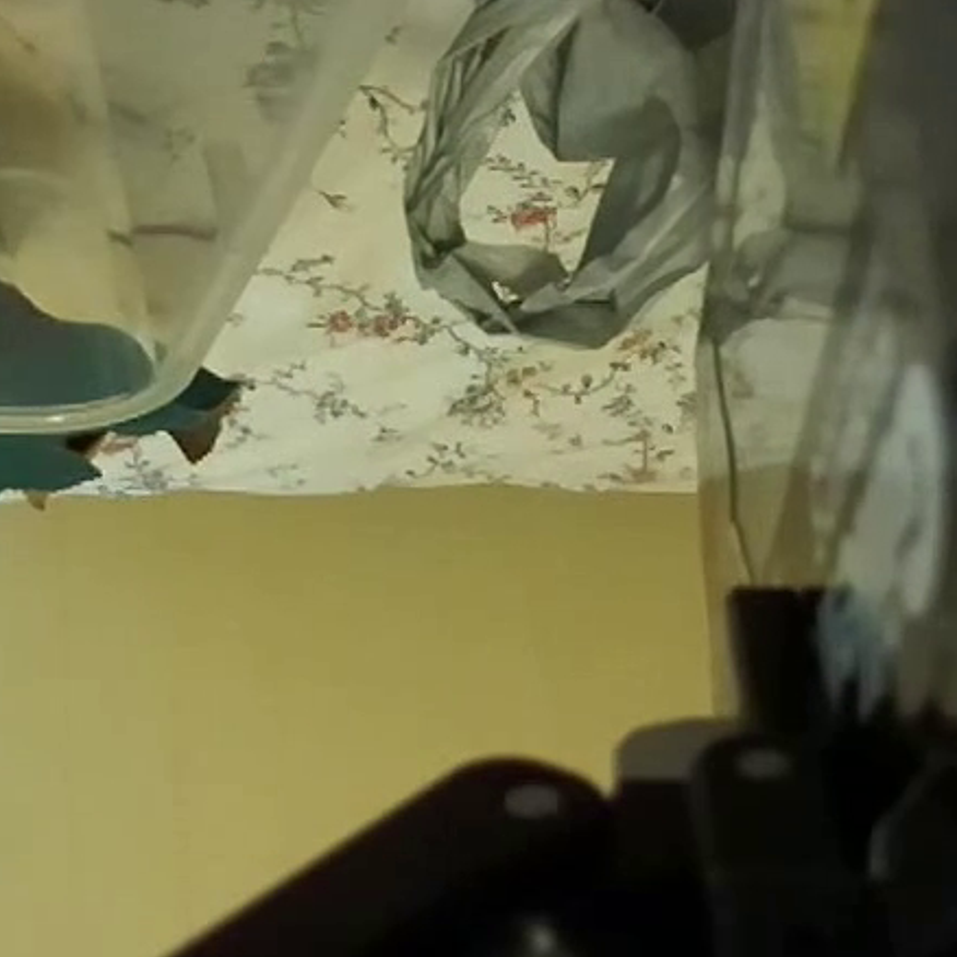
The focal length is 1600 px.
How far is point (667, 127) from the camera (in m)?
0.500
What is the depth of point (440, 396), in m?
1.031
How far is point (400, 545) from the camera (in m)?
1.272
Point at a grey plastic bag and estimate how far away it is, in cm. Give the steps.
Pixel: (560, 42)
Edge pixels: (446, 297), (674, 35)
Apparent size = sqrt((674 - 446)^2 + (297 - 35)^2) = 347 px
Physical size: about 11.5 cm
Depth = focal length * physical size / apparent size = 1600 * 11.5 / 347 = 53.0 cm
